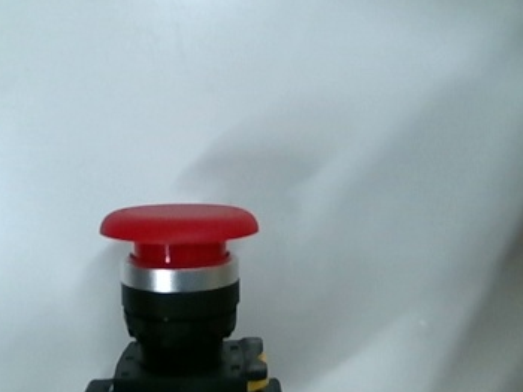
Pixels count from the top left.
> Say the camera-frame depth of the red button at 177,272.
13.9 centimeters
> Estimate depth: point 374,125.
19.1 centimeters
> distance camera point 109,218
14.5 centimeters
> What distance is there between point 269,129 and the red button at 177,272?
6.7 centimeters
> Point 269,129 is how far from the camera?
18.8 centimeters
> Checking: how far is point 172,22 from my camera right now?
18.0 centimeters
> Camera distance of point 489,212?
20.0 centimeters
